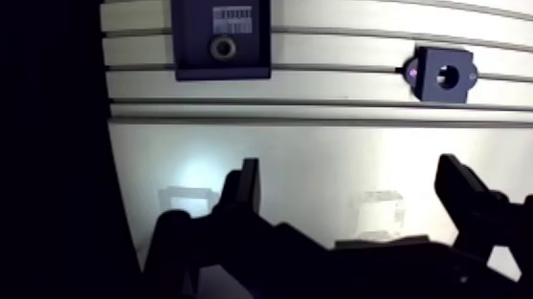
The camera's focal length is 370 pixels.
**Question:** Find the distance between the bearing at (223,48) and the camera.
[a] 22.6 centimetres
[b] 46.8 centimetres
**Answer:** b

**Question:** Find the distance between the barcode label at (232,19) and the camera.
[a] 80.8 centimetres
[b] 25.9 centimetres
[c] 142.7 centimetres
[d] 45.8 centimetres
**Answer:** d

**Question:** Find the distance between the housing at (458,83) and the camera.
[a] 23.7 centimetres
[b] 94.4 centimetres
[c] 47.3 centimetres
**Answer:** c

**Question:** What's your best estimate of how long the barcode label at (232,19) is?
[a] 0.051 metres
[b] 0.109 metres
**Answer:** a

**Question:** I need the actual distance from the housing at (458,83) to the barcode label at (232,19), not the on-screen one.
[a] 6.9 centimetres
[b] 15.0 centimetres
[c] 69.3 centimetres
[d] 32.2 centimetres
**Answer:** d

